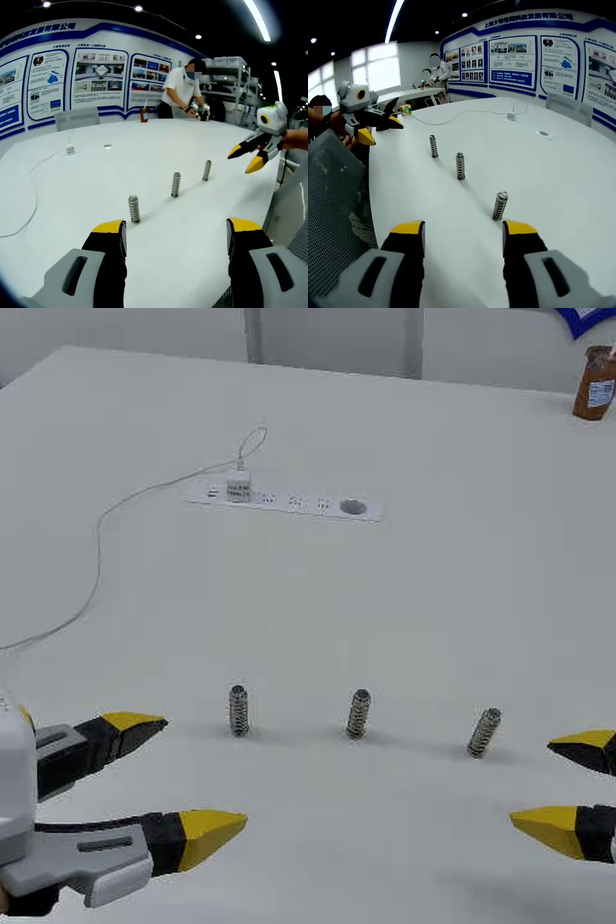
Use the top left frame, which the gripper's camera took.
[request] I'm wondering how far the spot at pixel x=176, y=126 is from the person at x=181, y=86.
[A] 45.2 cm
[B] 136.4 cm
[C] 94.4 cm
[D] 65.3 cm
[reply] D
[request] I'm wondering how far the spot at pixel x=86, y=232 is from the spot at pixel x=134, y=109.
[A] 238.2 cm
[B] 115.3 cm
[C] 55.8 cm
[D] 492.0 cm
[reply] A
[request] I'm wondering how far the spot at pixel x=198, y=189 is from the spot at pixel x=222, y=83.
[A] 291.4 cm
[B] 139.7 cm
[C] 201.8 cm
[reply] A
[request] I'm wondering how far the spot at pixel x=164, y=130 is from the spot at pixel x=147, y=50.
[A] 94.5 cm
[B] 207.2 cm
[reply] B
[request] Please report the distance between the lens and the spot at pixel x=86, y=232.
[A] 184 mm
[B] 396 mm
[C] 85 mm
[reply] A
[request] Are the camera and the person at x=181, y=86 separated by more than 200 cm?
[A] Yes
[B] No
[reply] B
